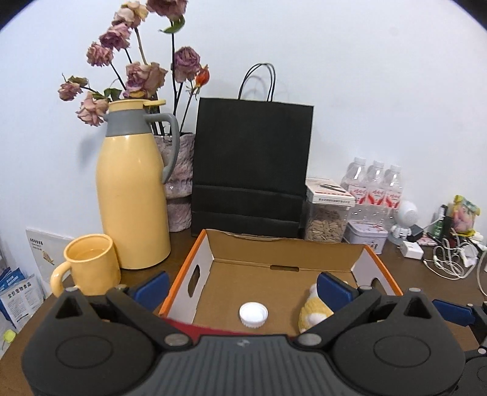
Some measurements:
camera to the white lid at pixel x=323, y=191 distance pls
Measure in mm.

444mm

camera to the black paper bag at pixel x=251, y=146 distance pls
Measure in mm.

461mm

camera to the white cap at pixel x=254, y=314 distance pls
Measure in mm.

302mm

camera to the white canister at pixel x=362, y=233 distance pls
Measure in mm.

486mm

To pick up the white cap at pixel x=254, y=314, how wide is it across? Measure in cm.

4.0cm

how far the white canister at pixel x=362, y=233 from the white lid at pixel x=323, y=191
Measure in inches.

6.1in

